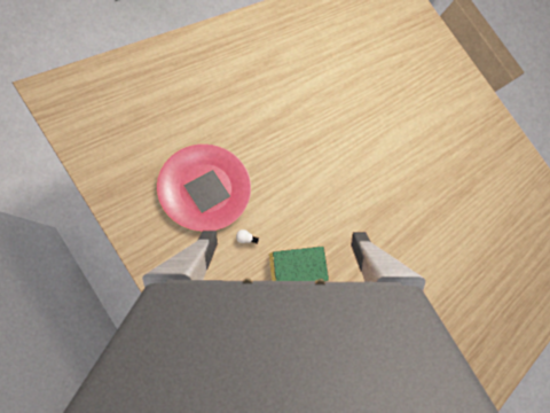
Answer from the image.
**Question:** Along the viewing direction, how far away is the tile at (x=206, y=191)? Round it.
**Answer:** I'd say 0.51 m.

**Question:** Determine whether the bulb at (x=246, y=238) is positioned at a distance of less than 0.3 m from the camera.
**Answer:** no

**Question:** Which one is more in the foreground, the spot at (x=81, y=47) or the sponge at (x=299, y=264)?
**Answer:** The sponge at (x=299, y=264) sits closer.

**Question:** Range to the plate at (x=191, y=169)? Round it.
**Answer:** The plate at (x=191, y=169) sits about 0.51 m away.

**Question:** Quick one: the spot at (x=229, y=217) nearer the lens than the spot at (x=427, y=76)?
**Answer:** yes

